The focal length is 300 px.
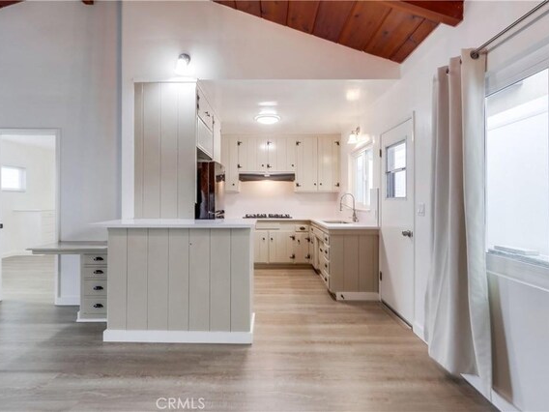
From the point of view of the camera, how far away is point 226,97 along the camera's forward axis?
3.43 meters

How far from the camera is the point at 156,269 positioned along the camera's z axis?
244 centimetres

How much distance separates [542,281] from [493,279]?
1.01ft

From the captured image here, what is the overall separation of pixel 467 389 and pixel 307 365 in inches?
39.7

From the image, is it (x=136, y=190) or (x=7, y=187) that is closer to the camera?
(x=136, y=190)

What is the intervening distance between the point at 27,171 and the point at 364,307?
732 centimetres

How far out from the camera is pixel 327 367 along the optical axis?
2080 millimetres

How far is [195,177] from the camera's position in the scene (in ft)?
9.80

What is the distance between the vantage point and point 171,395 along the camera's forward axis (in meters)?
1.80

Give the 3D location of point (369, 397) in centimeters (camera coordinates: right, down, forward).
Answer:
(58, 115, 179)

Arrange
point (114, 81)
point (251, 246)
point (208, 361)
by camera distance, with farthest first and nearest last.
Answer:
1. point (114, 81)
2. point (251, 246)
3. point (208, 361)

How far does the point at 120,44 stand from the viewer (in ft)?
11.2

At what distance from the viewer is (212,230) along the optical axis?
245 centimetres

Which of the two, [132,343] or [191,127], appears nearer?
[132,343]

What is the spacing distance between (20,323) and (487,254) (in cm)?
397

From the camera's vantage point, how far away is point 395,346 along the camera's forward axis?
7.86 feet

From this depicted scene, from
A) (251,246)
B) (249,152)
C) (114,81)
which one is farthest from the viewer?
(249,152)

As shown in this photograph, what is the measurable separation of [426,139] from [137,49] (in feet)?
9.45

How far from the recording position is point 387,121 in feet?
10.7

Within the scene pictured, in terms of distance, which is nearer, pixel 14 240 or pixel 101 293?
pixel 101 293

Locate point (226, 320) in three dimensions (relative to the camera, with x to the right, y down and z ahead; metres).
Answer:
(-0.40, 0.95, 2.44)

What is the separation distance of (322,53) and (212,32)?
3.70 ft

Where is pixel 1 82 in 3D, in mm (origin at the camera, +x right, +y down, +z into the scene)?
(-3128, -1413, 3378)
